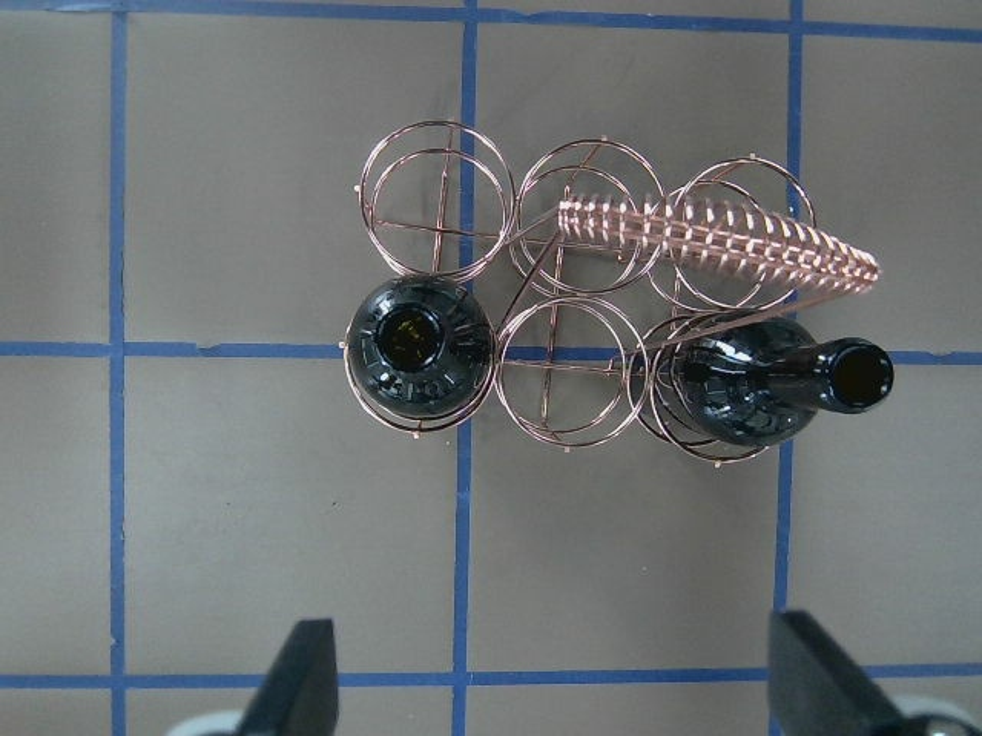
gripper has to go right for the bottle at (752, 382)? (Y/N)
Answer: Y
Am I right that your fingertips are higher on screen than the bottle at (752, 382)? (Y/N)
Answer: N.
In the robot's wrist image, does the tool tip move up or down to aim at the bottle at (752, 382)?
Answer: Up, in the image.
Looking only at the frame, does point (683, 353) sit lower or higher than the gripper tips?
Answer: In the frame, point (683, 353) appears higher than the gripper tips.
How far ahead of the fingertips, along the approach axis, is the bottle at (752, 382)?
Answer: Roughly 7 inches ahead of the tips.
